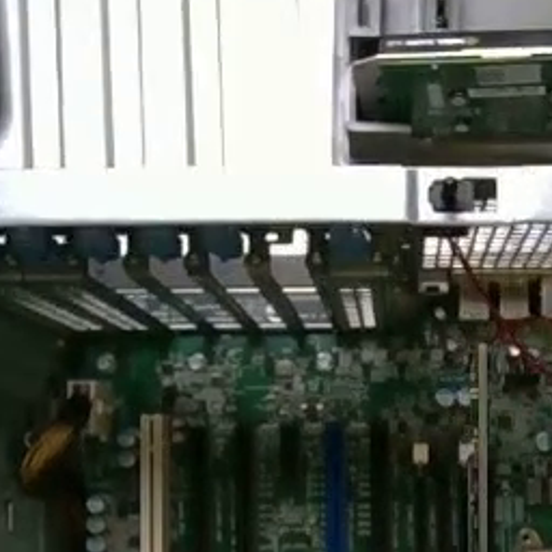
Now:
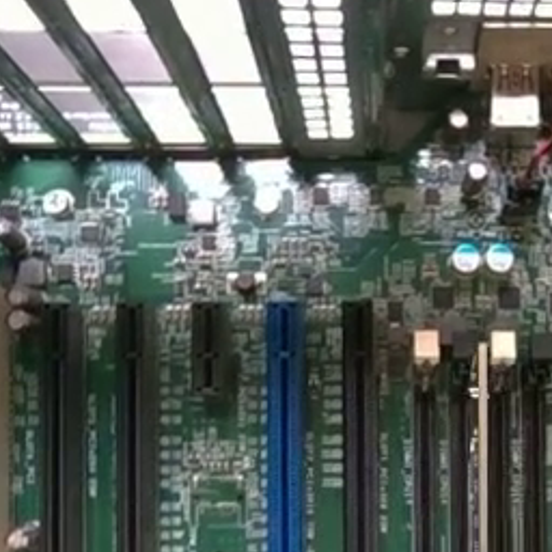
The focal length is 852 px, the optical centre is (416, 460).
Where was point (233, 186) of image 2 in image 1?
[303, 350]
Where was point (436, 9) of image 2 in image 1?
[424, 265]
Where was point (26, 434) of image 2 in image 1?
[179, 504]
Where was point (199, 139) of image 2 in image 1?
[283, 325]
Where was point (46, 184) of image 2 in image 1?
[190, 350]
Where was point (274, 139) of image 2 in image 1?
[328, 325]
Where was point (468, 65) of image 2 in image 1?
[445, 288]
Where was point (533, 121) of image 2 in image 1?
[485, 316]
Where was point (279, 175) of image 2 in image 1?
[330, 344]
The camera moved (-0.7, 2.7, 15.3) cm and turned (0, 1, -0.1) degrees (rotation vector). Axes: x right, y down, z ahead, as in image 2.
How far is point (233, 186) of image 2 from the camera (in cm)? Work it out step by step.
In image 1: (303, 350)
Lens distortion: small
Without the rotation = (303, 350) rotated by (0, -1, 0.1) degrees = (288, 350)
Shift in y = 350 - 186 = 164 px
Pixels from centre = 350 - 460 = -110 px
Depth = (focal length * move down - pixels from centre * move ahead) / shift = (852 * 2.7 - (-110) * 15.3) / 164 = (2300.4 - (-1683)) / 164 = 3983.4 / 164 = 24.3 cm
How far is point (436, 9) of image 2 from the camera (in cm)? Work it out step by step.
In image 1: (424, 265)
Lens distortion: small
Without the rotation = (424, 265) rotated by (0, -1, 0.1) degrees = (409, 265)
Shift in y = 265 - 9 = 256 px
Pixels from centre = 265 - 460 = -195 px
Depth = (focal length * move down - pixels from centre * move ahead) / shift = (852 * 2.7 - (-195) * 15.3) / 256 = (2300.4 - (-2983.5)) / 256 = 5283.9 / 256 = 20.6 cm
